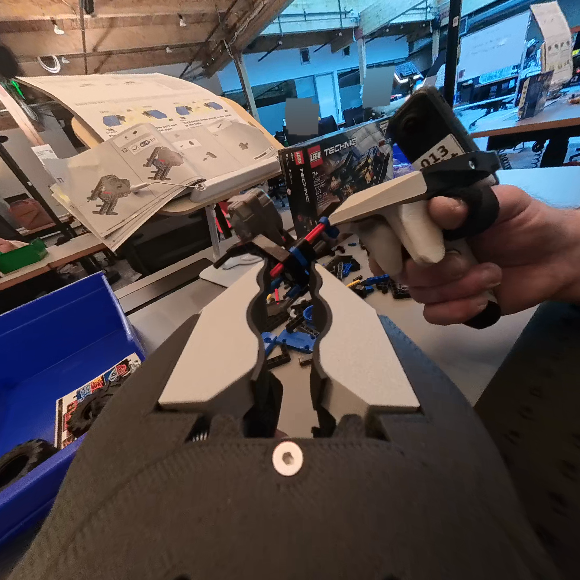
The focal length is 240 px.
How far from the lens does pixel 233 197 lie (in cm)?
16.0

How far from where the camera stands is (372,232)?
0.18 metres

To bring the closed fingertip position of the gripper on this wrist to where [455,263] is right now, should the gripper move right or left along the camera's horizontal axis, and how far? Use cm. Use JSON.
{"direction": "right", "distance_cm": 11.7}

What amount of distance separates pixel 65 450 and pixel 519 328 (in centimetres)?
41.5

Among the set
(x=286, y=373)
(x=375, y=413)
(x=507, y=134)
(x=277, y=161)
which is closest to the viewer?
(x=375, y=413)

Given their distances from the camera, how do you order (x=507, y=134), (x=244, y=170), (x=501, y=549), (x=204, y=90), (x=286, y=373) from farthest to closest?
(x=507, y=134), (x=204, y=90), (x=244, y=170), (x=286, y=373), (x=501, y=549)

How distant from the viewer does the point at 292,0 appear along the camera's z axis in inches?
164.41

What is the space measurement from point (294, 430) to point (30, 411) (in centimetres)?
35.1

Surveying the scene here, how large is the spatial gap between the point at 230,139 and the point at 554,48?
2207 millimetres

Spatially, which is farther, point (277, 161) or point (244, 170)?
point (277, 161)

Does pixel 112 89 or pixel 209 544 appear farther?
pixel 112 89

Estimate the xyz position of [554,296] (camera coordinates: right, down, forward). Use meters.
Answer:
(0.208, 0.005, 0.191)

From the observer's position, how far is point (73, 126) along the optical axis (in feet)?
1.21

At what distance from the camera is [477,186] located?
16.4 cm

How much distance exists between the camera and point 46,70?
4.62m

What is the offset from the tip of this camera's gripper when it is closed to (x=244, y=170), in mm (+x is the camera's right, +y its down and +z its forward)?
(-80, -196, 278)

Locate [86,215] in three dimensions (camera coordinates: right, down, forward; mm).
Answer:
(-281, -103, 337)

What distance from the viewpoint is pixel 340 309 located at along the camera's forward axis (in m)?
0.10

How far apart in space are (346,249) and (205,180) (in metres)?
0.28

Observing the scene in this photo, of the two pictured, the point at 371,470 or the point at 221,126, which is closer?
the point at 371,470

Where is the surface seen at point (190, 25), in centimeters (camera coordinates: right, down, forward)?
(-204.4, -543.0, 499.7)

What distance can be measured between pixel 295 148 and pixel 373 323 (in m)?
0.40

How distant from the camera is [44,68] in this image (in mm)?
4540

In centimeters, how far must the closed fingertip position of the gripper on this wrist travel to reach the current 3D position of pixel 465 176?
12.6

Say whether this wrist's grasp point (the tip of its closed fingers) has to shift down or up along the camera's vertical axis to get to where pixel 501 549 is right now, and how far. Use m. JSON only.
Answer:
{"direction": "down", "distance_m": 0.057}

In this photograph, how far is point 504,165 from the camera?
1.76 m

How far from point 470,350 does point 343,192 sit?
0.35 meters
